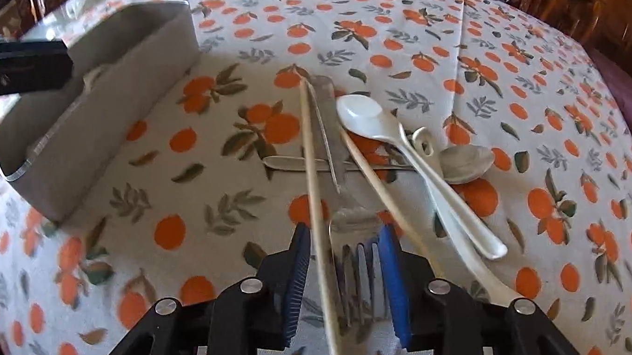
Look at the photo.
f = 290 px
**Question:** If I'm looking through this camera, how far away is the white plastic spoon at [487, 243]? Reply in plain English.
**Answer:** The depth is 14.3 centimetres.

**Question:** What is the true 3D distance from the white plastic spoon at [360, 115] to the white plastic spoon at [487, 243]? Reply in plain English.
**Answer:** I get 10.9 centimetres.

